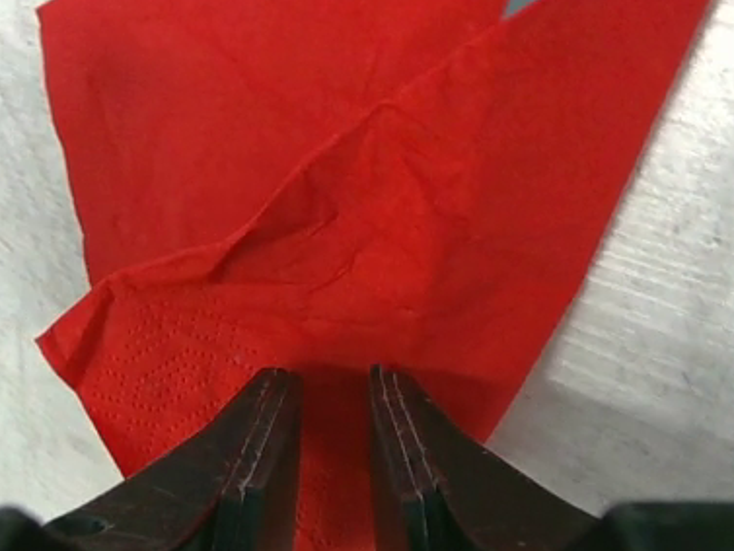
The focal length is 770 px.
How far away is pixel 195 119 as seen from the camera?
196mm

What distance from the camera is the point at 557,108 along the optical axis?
0.14 m

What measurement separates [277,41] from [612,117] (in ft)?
0.26

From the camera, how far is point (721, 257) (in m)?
0.13

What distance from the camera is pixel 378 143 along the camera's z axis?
143mm

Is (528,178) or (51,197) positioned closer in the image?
(528,178)

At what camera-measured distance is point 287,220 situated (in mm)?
151

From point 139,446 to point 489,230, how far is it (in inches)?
3.36

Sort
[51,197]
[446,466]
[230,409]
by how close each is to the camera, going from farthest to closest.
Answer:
[51,197], [230,409], [446,466]

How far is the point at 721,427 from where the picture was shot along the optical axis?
0.14 meters

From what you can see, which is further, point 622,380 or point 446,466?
point 622,380

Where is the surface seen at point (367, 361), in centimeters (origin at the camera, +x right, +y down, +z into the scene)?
(0.0, 1.7, 15.3)

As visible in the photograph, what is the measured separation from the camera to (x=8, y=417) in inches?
10.98

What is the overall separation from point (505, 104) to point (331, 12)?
5.2 centimetres

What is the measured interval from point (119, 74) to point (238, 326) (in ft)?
0.31

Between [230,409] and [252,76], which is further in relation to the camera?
[252,76]

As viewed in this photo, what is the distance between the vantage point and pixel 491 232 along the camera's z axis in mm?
142

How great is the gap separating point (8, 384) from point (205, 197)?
13.2 cm

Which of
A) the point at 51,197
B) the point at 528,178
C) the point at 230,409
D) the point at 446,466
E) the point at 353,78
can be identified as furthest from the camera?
the point at 51,197

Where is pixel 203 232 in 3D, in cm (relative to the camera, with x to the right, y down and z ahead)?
(-4.3, -1.1, 20.1)

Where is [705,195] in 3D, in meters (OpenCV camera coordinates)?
(0.058, -0.014, 0.134)

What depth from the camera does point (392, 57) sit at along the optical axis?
160 mm

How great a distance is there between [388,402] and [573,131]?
2.25 inches
